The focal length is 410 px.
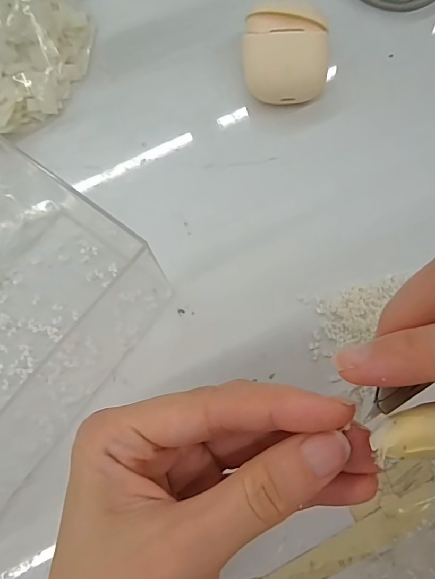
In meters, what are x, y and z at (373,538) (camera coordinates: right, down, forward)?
(0.077, 0.122, 0.191)

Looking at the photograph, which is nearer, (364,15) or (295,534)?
(295,534)

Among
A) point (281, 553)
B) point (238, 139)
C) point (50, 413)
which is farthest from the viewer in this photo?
point (238, 139)

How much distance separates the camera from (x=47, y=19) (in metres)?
0.266

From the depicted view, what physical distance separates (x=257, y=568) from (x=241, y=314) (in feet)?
0.414

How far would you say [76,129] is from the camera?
10.41 inches

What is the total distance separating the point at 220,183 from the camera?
24.9 centimetres

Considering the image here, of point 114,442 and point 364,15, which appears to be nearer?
point 114,442

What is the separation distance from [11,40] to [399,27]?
241 mm

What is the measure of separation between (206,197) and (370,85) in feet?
0.411

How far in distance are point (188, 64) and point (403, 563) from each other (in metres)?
0.308

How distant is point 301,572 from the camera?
0.191 metres

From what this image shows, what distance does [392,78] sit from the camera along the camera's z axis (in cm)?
25.3

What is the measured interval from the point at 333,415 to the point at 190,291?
0.136 meters

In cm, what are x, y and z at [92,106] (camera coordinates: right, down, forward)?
(-7.6, -11.3, 26.9)

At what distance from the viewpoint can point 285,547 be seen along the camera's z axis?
19.5 cm

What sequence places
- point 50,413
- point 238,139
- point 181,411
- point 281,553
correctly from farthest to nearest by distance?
point 238,139, point 50,413, point 281,553, point 181,411

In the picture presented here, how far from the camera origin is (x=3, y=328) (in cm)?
23.1

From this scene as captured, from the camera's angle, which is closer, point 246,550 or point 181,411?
point 181,411

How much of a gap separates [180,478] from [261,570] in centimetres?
9.4

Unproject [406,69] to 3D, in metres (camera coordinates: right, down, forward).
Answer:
(0.121, -0.140, 0.254)

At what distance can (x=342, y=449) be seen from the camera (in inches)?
4.35

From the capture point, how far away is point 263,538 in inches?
7.84
